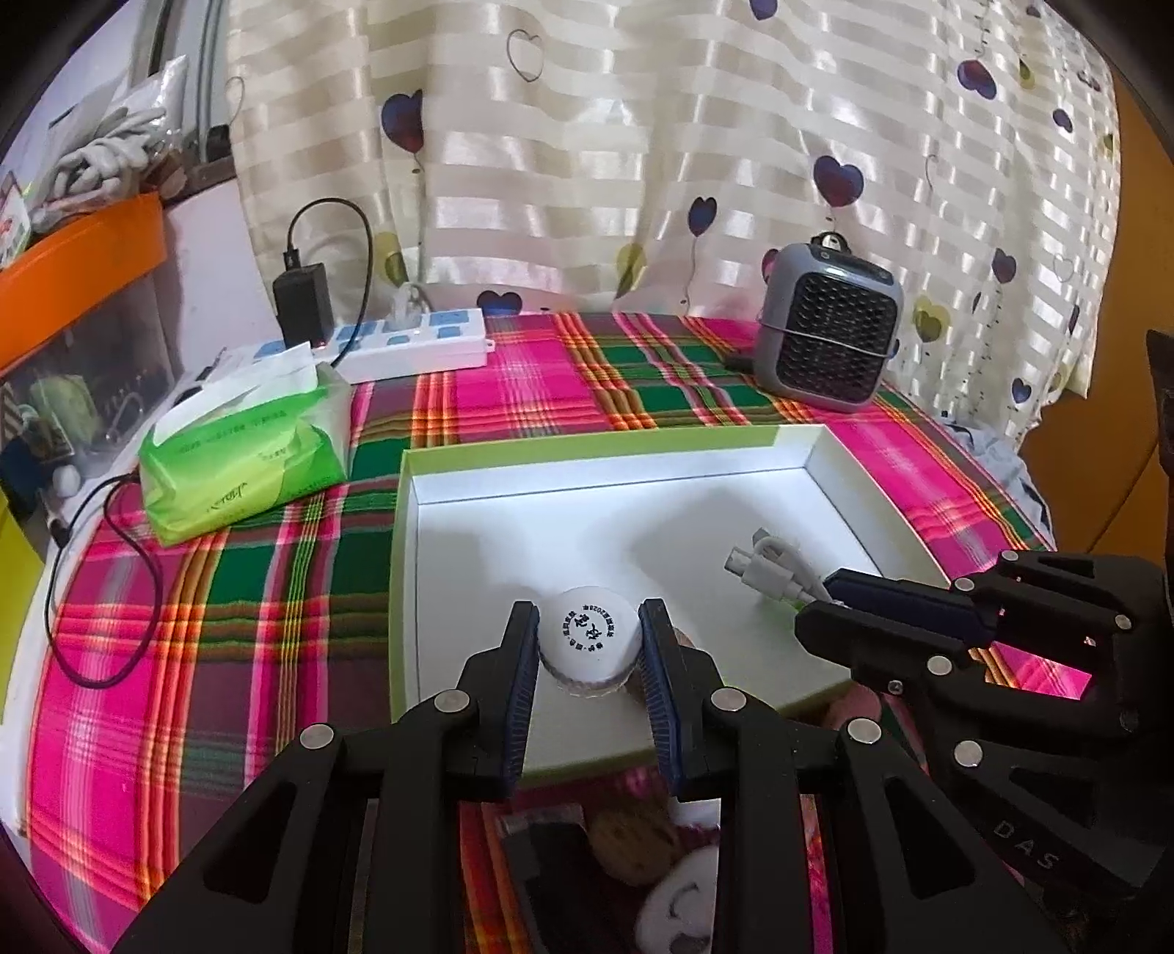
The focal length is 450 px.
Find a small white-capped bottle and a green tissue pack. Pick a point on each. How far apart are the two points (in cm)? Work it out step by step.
Small white-capped bottle: pixel (588, 637), depth ≈ 10.9 cm
Green tissue pack: pixel (250, 456), depth ≈ 19.7 cm
Offset across the image ≈ 19.3 cm
Depth offset = 19.7 - 10.9 = 8.8 cm
Distance = √(offset across the image² + depth offset²) = √(19.3² + 8.8²) = 21.2 cm
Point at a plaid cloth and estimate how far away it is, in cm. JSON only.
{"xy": [221, 624], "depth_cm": 15.5}
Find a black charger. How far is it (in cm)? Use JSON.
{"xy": [304, 306], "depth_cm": 28.1}
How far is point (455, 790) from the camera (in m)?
0.064
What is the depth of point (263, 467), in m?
0.196
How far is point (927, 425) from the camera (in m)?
0.364
